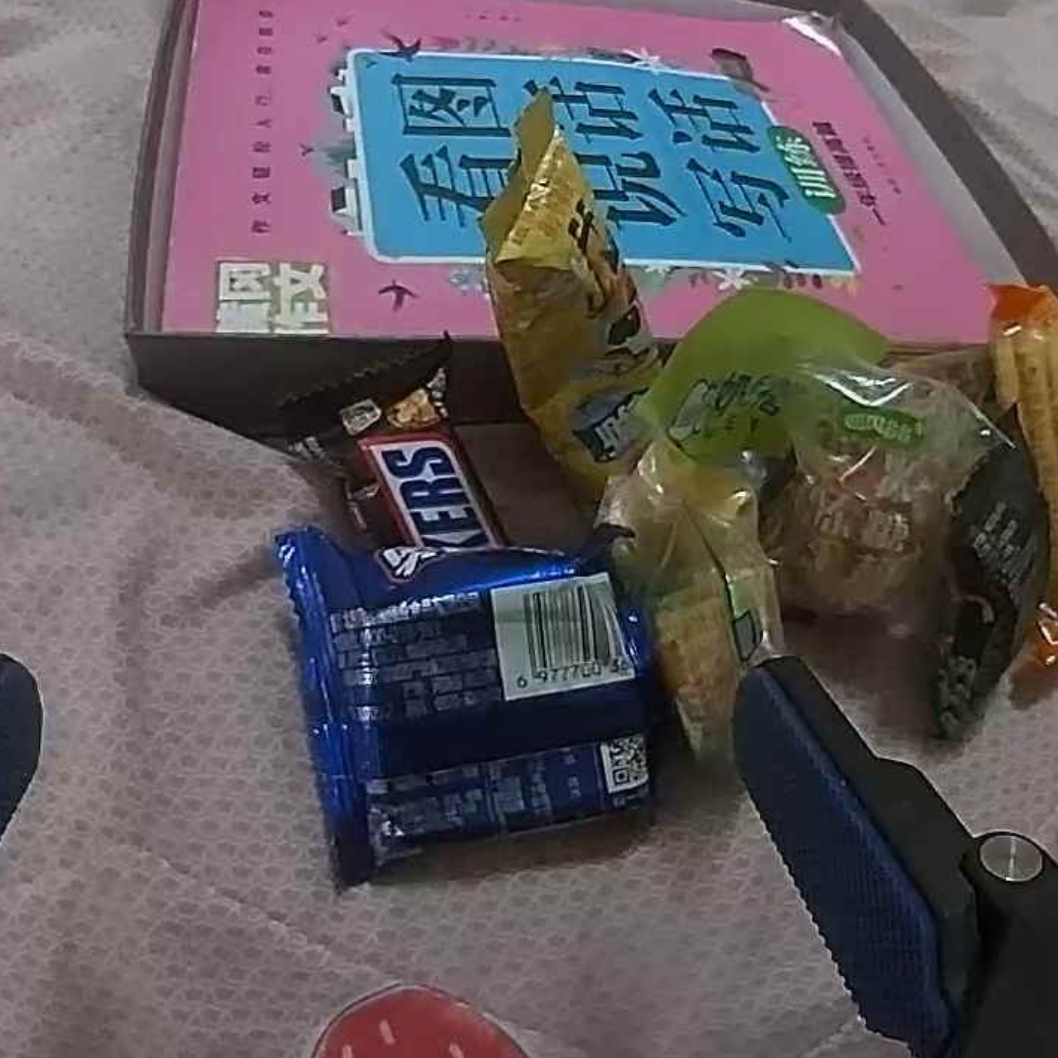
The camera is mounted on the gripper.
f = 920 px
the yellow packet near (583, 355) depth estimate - 18 centimeters
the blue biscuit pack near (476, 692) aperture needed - 7 centimeters
